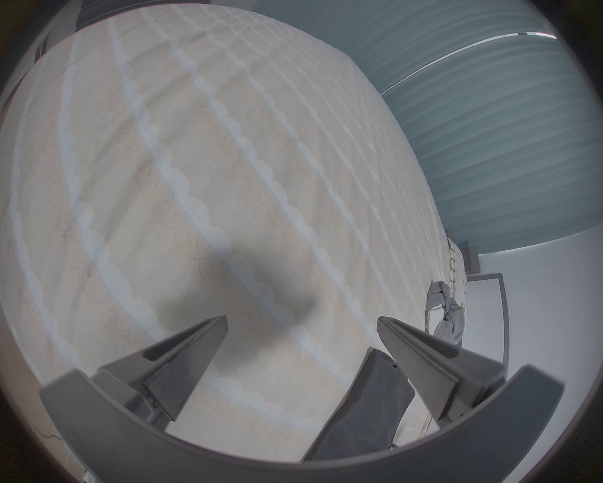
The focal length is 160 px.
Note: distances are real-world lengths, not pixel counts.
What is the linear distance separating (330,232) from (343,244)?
0.026 meters

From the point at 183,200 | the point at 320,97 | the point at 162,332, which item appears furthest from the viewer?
the point at 320,97

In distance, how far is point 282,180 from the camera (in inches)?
6.49

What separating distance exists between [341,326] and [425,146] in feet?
4.802

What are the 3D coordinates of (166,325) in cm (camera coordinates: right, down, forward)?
(-9.1, 5.7, 8.4)

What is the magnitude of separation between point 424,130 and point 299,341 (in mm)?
1508

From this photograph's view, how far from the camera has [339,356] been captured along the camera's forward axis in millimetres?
171

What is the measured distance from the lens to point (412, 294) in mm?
337

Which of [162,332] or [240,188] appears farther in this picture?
[240,188]

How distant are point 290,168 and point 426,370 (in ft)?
0.646

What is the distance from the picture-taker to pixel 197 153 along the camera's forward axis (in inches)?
4.53

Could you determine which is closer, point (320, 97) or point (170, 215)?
point (170, 215)

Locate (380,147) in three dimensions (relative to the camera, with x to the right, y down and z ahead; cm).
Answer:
(21.4, -25.4, 37.6)

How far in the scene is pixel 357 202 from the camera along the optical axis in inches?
9.59

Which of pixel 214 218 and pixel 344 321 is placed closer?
pixel 214 218

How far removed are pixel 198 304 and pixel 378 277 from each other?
0.246 meters

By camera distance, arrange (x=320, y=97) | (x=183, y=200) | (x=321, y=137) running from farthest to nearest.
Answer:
(x=320, y=97), (x=321, y=137), (x=183, y=200)

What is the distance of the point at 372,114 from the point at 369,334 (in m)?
0.626

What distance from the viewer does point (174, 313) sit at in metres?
0.090

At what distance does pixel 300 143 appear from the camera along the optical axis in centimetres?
19.1

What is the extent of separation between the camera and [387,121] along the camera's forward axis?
0.562m

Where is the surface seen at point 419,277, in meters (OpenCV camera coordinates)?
(0.329, 0.097, 0.386)

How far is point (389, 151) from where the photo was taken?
42.6 cm
